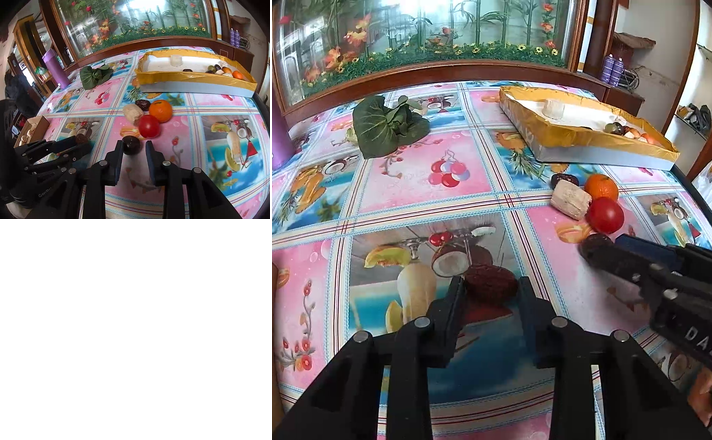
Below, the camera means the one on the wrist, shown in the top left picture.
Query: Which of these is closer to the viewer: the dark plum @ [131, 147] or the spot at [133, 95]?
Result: dark plum @ [131, 147]
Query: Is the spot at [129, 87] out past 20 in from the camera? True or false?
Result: false
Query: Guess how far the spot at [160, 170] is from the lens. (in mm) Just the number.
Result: 69
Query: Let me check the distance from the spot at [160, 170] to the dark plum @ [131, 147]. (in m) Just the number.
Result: 0.060
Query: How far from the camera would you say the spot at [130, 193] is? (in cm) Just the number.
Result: 9.8
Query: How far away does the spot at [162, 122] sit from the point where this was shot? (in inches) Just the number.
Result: 5.7
